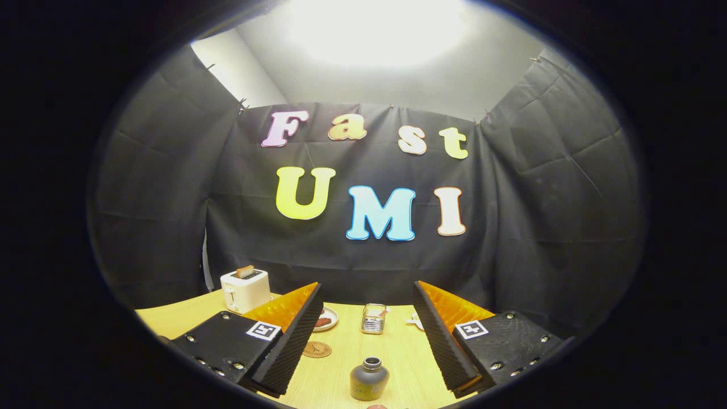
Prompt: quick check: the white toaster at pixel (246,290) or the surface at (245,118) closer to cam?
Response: That would be the white toaster at pixel (246,290).

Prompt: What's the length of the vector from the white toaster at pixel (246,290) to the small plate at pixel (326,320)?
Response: Estimated: 301 mm.

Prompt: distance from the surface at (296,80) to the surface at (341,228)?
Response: Close to 2603 mm.

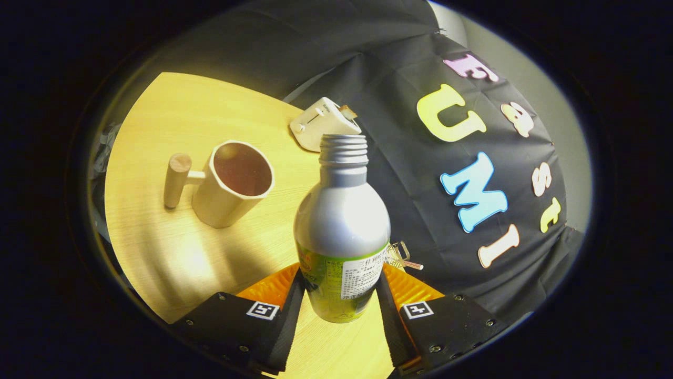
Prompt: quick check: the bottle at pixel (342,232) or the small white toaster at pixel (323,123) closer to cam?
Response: That would be the bottle.

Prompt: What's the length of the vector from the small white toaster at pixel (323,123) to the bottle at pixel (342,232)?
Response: Estimated: 440 mm.

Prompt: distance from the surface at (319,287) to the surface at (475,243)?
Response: Close to 844 mm.

